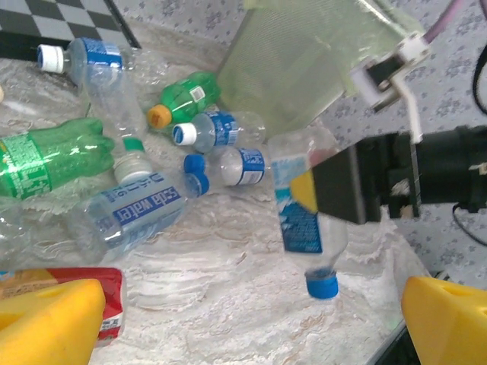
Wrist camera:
Q1. From the wrist camera's view, on which side of the gripper, left or right, could another object sit while sharing the large green bottle at x=41, y=159's side? Answer in JSON.
A1. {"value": "left"}

Q2. A horizontal scan of the image sees the white-capped blue-labelled bottle at x=210, y=129 before the large green bottle at x=41, y=159. At which edge, left or right, does the scan finish? Answer in JSON.
A2. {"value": "left"}

Q3. Would the lens need a longer focus distance for the large green bottle at x=41, y=159 than for the white-capped blue-labelled bottle at x=210, y=129? Answer in JSON.
A3. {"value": "no"}

